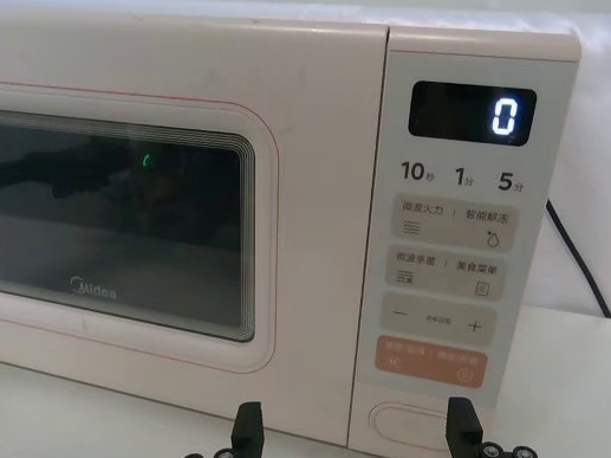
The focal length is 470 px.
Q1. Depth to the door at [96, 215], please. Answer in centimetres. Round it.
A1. roughly 29 centimetres

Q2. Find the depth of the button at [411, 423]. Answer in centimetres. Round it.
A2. roughly 27 centimetres

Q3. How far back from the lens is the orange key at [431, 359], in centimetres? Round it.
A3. roughly 25 centimetres

